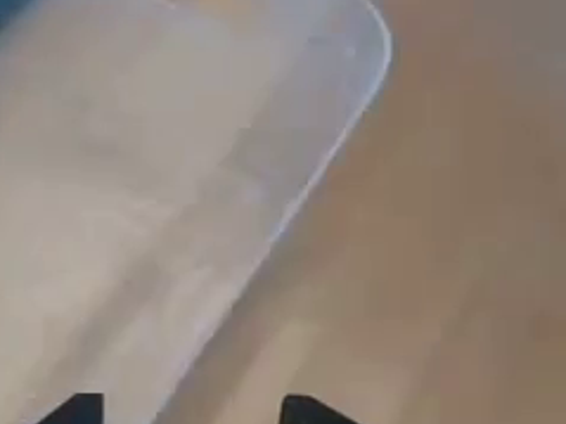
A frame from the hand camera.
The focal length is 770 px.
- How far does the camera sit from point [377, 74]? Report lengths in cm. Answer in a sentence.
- That's 31.3 cm.
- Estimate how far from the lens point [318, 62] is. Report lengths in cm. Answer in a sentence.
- That's 31.0 cm.
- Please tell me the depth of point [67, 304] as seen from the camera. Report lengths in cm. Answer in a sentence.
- Its depth is about 23.0 cm.
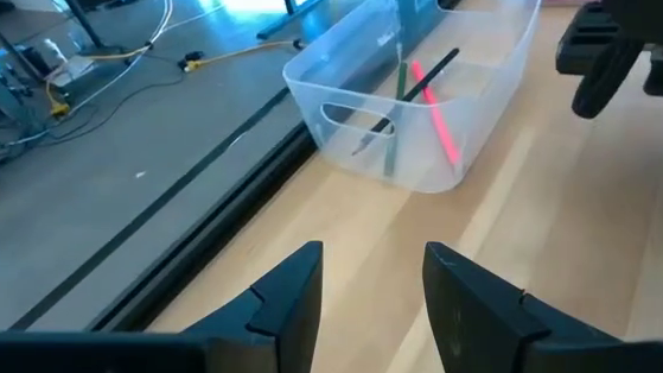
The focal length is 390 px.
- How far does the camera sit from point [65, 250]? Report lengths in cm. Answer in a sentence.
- That's 168.9 cm.
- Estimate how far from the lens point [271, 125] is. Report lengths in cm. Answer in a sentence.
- That's 204.8 cm.
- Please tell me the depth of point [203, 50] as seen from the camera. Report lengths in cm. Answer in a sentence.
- Its depth is about 293.6 cm.
